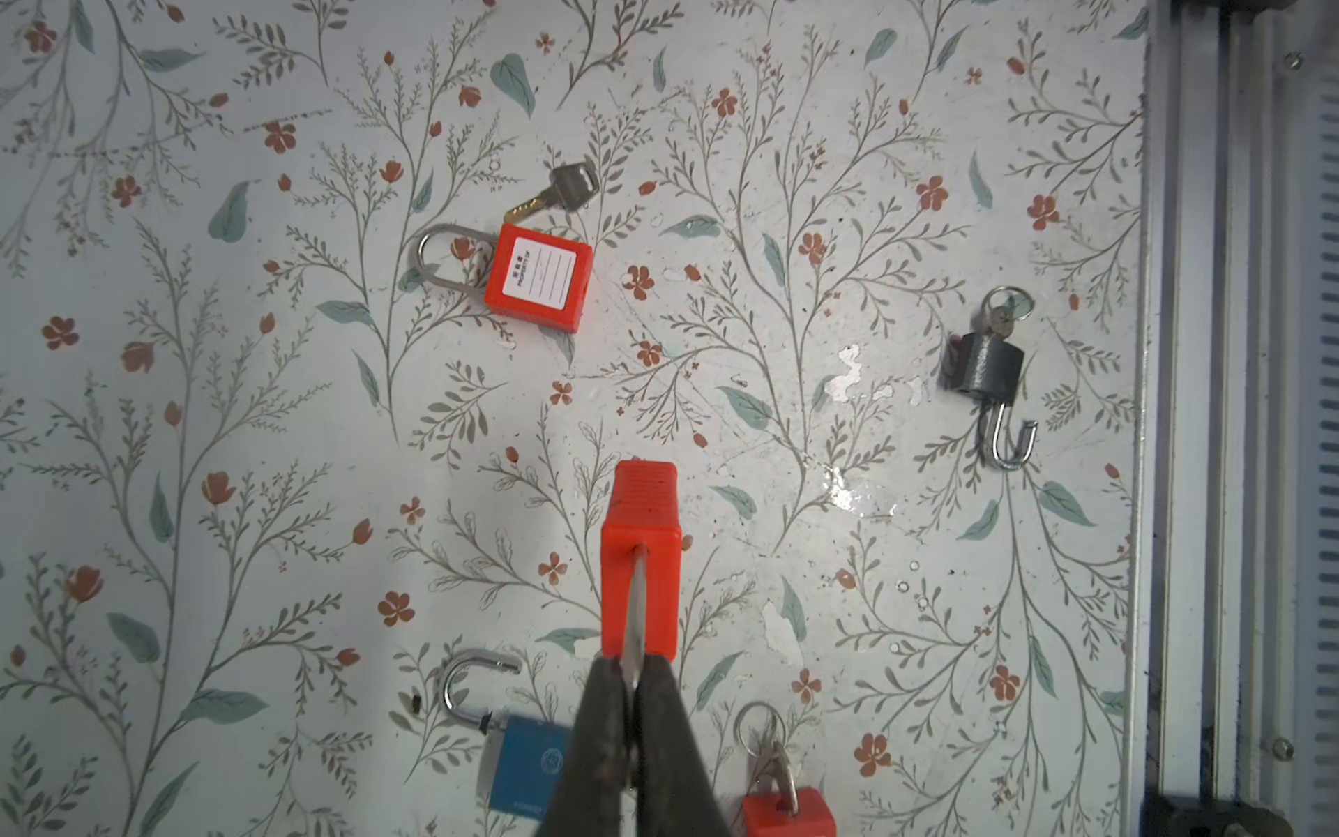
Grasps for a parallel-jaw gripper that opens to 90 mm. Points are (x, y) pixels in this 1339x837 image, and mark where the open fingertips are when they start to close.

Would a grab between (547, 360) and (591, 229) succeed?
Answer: Yes

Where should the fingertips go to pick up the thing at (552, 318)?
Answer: [[478, 268], [607, 302]]

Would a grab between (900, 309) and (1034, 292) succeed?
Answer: No

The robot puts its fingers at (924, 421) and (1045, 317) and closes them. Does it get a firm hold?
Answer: Yes

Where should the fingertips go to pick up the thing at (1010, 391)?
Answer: [[935, 378], [1022, 386]]

